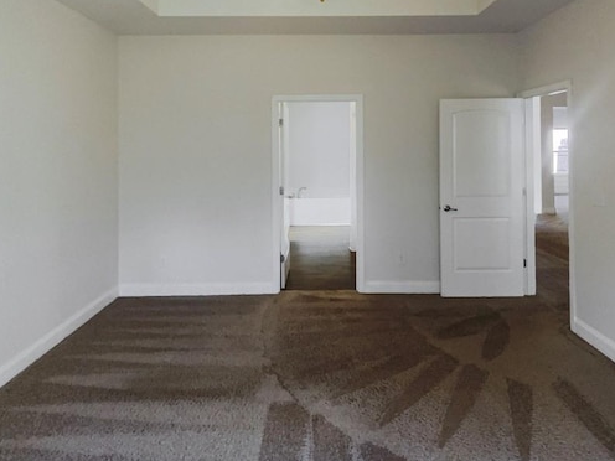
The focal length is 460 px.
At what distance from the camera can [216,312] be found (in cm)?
428

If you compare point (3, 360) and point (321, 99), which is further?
point (321, 99)

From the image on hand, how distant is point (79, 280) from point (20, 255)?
0.89 meters

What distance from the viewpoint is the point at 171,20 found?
402cm

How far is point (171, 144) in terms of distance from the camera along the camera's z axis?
4659 mm

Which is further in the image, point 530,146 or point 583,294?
point 530,146

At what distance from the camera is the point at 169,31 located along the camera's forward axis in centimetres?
437

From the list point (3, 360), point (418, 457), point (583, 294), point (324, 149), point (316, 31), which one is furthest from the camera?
point (324, 149)

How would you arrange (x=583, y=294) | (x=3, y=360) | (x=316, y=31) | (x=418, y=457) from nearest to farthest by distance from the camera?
1. (x=418, y=457)
2. (x=3, y=360)
3. (x=583, y=294)
4. (x=316, y=31)

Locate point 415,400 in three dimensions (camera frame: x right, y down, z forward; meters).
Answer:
(0.62, 0.97, 2.68)

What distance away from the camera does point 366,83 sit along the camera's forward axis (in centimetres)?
460

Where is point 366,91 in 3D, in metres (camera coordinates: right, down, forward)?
(0.60, -1.42, 4.61)

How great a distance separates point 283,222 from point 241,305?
1.12 meters

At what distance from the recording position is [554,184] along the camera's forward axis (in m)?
12.3

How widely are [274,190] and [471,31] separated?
2507 millimetres

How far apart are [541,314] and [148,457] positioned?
11.3ft

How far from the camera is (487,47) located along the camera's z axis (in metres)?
4.55

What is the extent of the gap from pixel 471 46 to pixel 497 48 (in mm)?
261

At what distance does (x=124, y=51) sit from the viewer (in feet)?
14.9

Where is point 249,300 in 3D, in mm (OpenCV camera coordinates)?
(-571, 688, 4615)

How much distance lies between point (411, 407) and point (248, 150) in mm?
2969

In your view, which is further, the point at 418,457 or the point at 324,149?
the point at 324,149

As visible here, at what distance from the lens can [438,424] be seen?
2.44 metres
